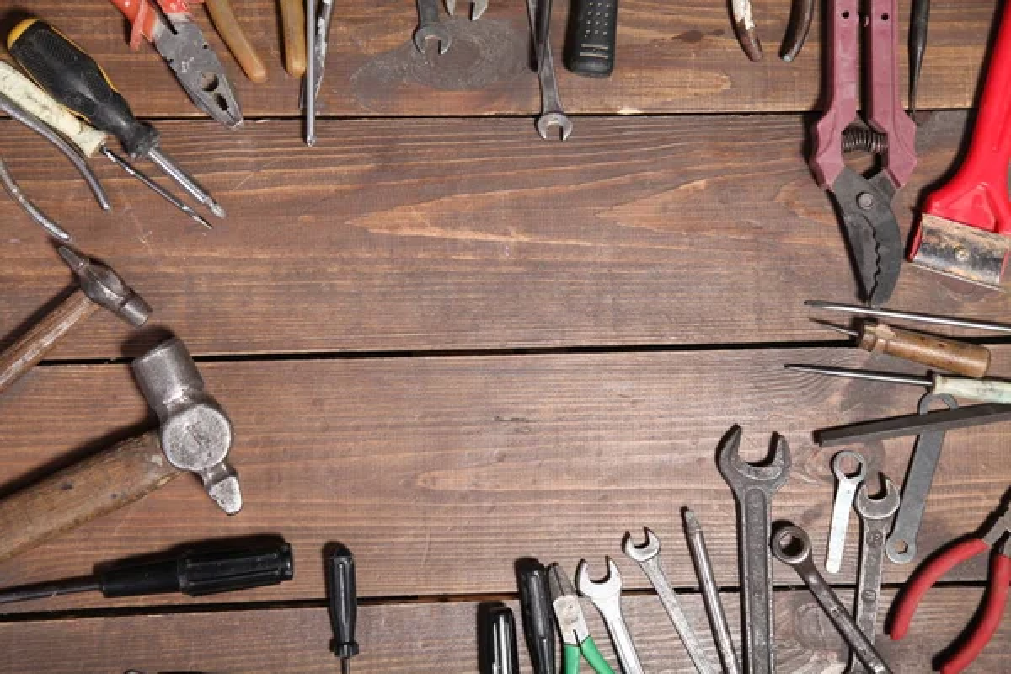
the open-end wrench at (x=917, y=487) span: 0.118 m
the tool laid on wood at (x=93, y=96) real-world length: 0.181 m
the hammer head at (x=189, y=420) longest dimension: 0.119 m
grip width for the tool laid on wood at (x=93, y=96): 0.029 m
direct distance the tool laid on wood at (x=93, y=96)–the wrench head at (x=748, y=470): 0.499 m
width of the wrench head at (x=748, y=470): 0.051 m
the hammer head at (x=189, y=420) grasp width: 0.044 m
